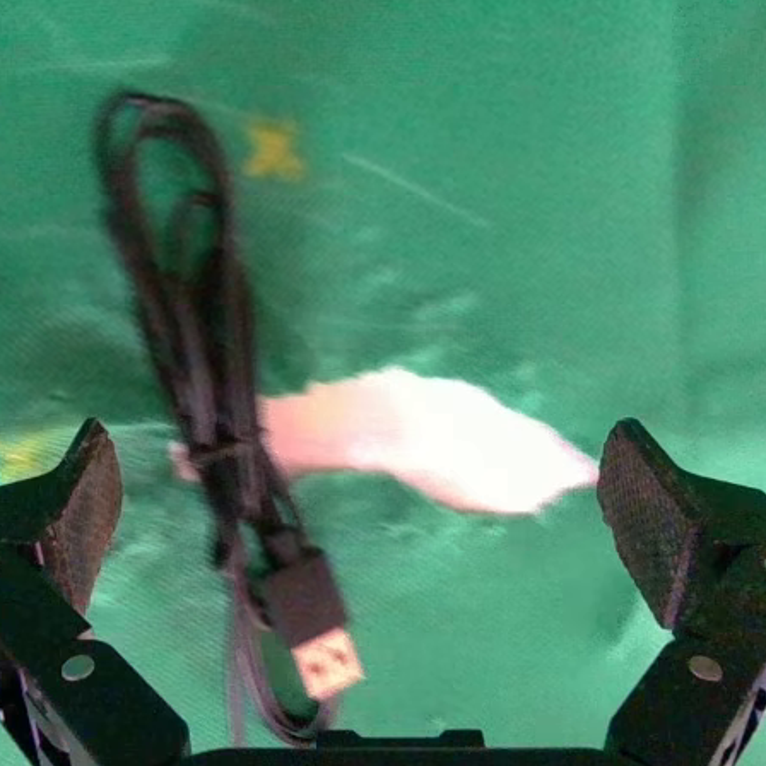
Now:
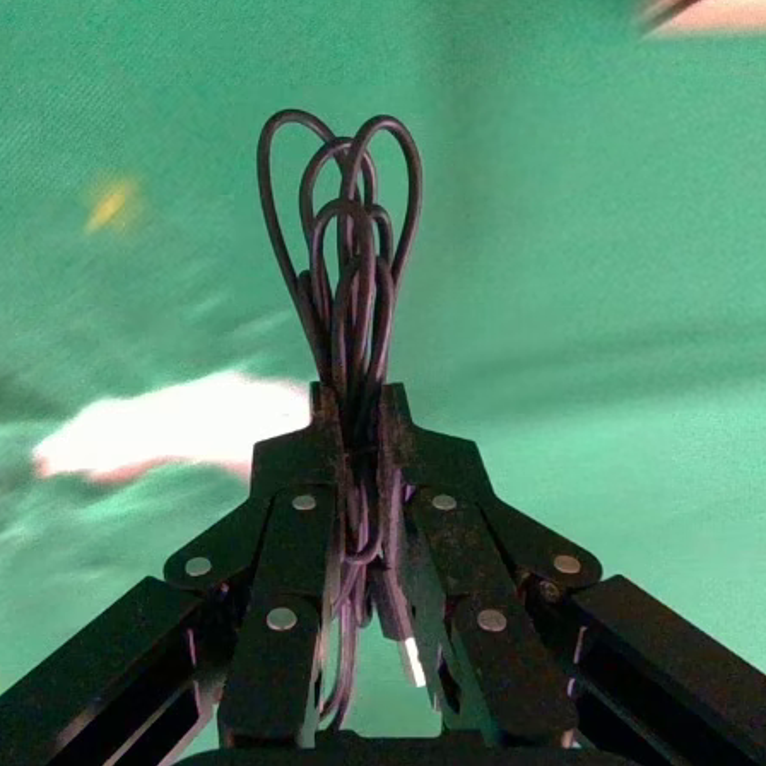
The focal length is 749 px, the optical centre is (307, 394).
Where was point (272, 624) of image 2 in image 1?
on the gripper
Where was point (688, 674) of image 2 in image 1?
on the gripper
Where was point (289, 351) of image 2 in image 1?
[482, 336]
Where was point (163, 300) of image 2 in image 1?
[332, 269]
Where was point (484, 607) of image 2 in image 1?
on the gripper
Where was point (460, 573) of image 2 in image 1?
on the gripper
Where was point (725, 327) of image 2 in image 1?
out of view
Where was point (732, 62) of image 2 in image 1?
out of view
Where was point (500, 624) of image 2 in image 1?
on the gripper
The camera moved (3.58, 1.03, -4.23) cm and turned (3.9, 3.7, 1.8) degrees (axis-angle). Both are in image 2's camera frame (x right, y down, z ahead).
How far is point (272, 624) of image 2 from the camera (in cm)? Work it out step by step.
In image 1: it moves with the camera, so can't triangulate
Depth by eye ≈ 8.8 cm
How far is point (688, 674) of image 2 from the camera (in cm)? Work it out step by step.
In image 1: it moves with the camera, so can't triangulate
Depth by eye ≈ 8.2 cm
